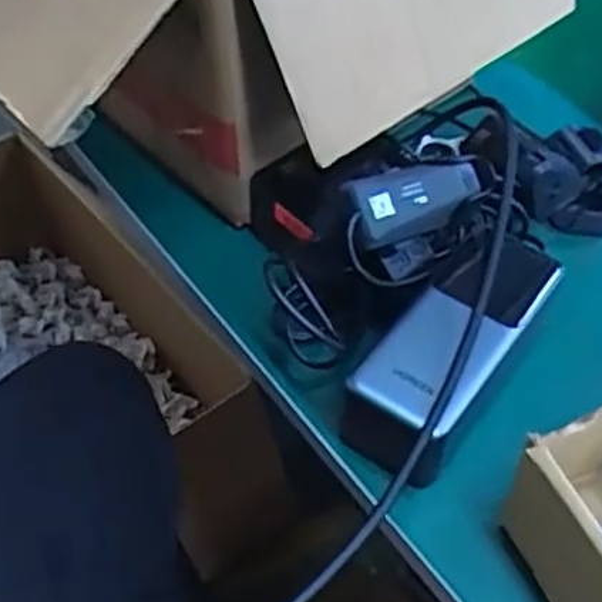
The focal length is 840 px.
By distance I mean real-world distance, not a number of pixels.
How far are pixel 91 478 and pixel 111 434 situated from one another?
0.04 metres

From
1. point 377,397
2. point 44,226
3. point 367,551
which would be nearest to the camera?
point 377,397

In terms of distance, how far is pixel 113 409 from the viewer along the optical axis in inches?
23.08

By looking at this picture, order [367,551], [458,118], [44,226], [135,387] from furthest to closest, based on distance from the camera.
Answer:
[44,226] → [367,551] → [135,387] → [458,118]

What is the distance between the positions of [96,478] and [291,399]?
0.757ft

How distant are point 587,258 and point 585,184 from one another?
0.162 feet

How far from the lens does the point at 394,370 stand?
0.38m

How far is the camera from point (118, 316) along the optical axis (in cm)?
115.4

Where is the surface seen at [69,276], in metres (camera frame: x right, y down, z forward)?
(-0.326, -0.033, 1.186)

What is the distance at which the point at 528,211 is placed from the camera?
0.47m

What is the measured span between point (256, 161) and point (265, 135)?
1.5cm

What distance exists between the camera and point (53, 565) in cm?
60.7

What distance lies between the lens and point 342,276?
443 millimetres

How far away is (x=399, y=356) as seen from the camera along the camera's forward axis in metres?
0.38

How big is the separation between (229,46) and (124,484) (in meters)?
0.32

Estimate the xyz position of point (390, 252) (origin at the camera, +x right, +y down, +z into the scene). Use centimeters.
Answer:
(4.5, -2.4, 42.4)

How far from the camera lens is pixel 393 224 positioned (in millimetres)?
397

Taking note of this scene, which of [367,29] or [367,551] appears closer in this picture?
[367,29]

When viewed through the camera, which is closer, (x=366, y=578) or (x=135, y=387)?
(x=135, y=387)

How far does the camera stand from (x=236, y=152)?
17.62 inches

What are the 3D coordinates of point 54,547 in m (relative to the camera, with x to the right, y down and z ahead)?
(-0.181, 0.181, 0.603)

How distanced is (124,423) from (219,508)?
0.34m

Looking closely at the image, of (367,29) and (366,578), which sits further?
(366,578)
